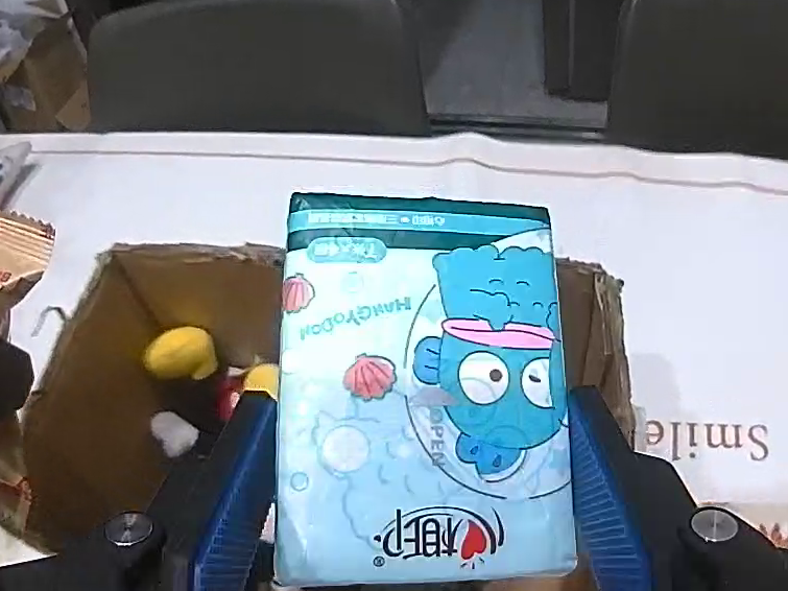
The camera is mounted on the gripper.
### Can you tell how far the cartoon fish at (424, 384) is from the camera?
I'd say 105 mm.

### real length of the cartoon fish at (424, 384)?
Looks like 41 mm.

